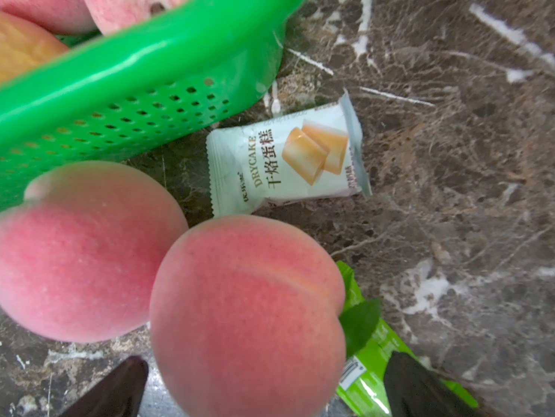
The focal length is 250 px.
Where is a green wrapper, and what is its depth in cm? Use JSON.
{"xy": [360, 389], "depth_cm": 12.1}
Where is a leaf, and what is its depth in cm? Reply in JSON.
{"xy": [360, 317], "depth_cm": 10.1}
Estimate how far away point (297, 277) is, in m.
0.081
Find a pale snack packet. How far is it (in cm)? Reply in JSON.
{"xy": [290, 158], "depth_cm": 13.2}
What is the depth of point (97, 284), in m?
0.086
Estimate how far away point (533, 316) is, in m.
0.125
